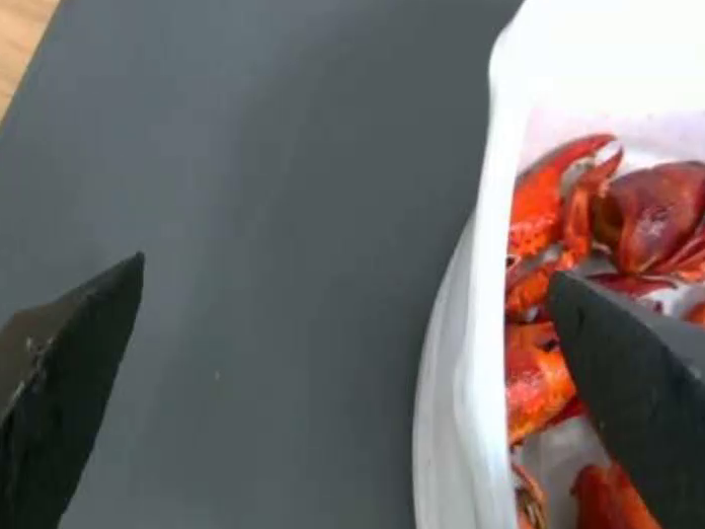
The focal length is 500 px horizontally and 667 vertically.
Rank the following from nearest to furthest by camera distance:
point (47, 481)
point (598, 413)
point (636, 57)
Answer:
1. point (47, 481)
2. point (598, 413)
3. point (636, 57)

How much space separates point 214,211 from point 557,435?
0.410ft

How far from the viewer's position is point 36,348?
81mm

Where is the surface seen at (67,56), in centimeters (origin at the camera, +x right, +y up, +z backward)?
(-10.3, 5.7, -16.9)

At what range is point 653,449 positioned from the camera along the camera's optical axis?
92 mm

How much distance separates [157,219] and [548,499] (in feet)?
0.468

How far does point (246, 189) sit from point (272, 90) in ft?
0.106

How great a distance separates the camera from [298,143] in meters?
0.180

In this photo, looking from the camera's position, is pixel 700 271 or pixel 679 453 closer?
pixel 679 453

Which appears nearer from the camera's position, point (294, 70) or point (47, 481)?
point (47, 481)

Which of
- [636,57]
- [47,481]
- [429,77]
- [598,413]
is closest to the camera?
[47,481]

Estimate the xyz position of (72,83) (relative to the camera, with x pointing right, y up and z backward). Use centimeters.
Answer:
(-10.0, 4.8, -16.7)

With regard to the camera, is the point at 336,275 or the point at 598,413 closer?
the point at 598,413

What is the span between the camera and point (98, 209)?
0.157 metres

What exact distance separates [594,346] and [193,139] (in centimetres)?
13.3

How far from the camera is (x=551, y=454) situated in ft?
0.525

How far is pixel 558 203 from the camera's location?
0.181m

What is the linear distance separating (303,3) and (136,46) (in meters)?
0.066

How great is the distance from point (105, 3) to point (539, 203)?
6.60 inches

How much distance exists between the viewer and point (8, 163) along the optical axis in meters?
0.154

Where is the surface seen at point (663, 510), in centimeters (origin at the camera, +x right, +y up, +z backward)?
(5.5, -3.3, -9.1)

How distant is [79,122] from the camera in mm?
164

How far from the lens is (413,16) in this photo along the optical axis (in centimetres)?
20.7
